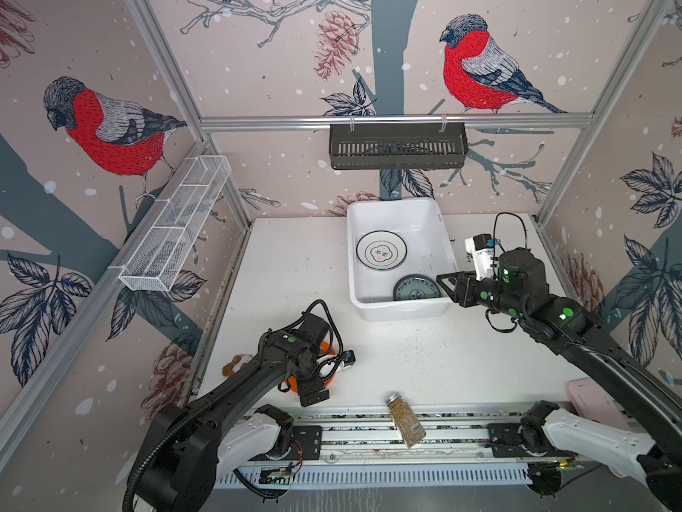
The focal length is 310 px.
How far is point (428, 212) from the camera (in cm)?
110.5
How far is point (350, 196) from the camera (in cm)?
119.9
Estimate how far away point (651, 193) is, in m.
0.739
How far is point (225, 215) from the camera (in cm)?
114.7
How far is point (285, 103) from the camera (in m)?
0.921
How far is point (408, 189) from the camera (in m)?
1.186
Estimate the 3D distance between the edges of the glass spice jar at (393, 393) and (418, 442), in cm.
11.7
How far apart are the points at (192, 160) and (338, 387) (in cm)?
77.0
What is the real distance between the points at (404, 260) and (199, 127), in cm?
76.5
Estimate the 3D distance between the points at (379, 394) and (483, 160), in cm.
82.4
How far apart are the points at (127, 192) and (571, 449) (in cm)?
107.5
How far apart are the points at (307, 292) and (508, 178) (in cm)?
83.0
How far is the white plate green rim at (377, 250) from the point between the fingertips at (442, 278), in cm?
43.1
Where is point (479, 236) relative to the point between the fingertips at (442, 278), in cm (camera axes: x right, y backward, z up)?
5.5, 8.9, 9.4
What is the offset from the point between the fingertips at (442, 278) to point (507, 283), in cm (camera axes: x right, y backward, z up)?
7.5, 17.4, 0.8
